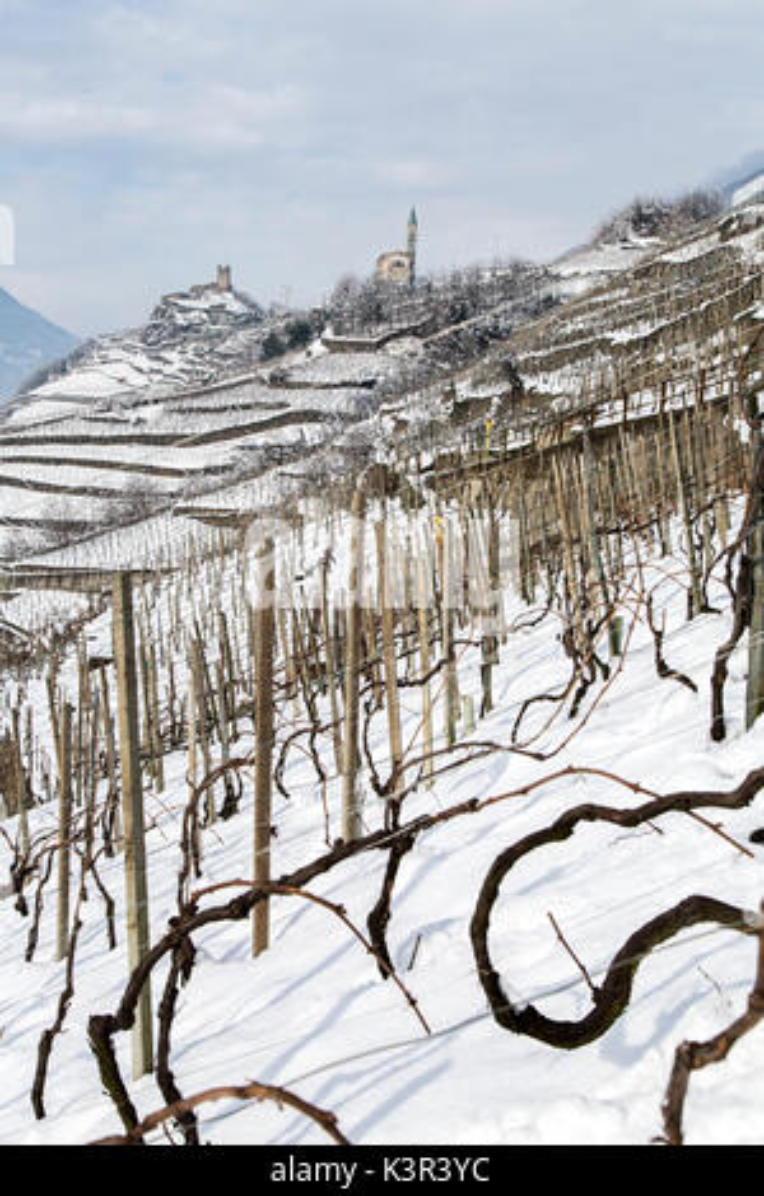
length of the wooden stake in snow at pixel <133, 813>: 1.80 m
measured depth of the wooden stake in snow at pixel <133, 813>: 3.69 m
